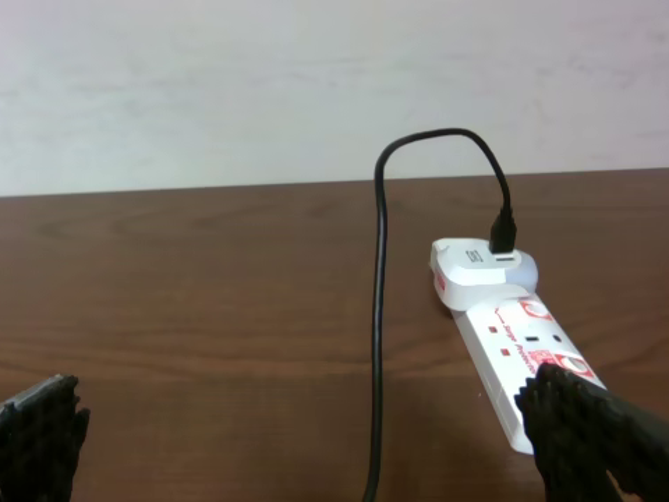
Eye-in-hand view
1. How much farther into the scene does the spot at [358, 275] lie than the spot at [513, 382] in cm? No need to be exact. Return JSON.
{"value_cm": 14}
2. the camera and the spot at [67, 339] less than 15 centimeters apart? Return JSON.
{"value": false}
3. How far is the white adapter seen at [478, 265] from me, looking through this camera in cm? No need to be exact. Return JSON.
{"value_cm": 34}
4. Is it the spot at [594, 321] or the spot at [335, 36] that's farther from the camera? Return JSON.
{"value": "spot at [335, 36]"}
5. Any idea how far the white adapter seen at [478, 265] is from the spot at [513, 382] in cm? No need to be exact. Return JSON.
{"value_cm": 9}
